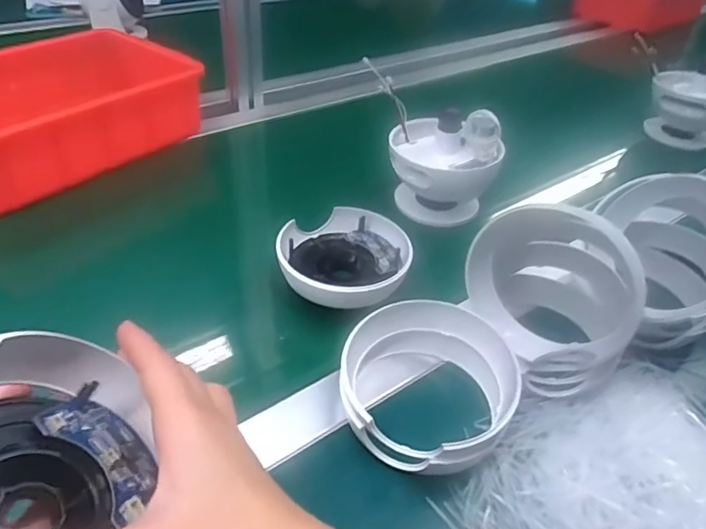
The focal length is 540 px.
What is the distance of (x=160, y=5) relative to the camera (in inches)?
42.87

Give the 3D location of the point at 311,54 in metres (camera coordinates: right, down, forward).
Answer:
(-0.157, -0.792, 1.998)

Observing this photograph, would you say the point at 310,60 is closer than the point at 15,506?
No

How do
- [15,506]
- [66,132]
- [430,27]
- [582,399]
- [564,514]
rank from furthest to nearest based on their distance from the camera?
1. [430,27]
2. [66,132]
3. [582,399]
4. [564,514]
5. [15,506]

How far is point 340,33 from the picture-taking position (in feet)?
6.366

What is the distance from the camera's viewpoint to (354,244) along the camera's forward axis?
506 mm

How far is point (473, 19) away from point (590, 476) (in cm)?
175.9

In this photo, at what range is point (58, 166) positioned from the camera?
533 millimetres

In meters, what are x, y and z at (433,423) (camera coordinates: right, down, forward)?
(0.062, 0.125, 0.423)

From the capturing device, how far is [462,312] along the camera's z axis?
15.74 inches

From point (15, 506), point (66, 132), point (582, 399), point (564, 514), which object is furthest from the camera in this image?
point (66, 132)

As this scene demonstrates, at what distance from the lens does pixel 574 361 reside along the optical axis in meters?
0.397

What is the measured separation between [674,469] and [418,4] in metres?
1.794

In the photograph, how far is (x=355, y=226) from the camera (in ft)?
1.701

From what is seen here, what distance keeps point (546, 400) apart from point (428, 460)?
0.124 meters

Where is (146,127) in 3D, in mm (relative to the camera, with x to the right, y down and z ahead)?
(-234, -155, 599)

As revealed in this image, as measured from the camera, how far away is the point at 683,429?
0.381 m

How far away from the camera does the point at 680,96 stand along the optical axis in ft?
2.376

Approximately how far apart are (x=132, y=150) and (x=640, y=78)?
682 millimetres

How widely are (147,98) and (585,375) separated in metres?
0.513

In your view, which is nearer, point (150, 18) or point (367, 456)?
point (367, 456)

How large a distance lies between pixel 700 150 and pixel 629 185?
0.386m

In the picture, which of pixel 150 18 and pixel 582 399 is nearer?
pixel 582 399
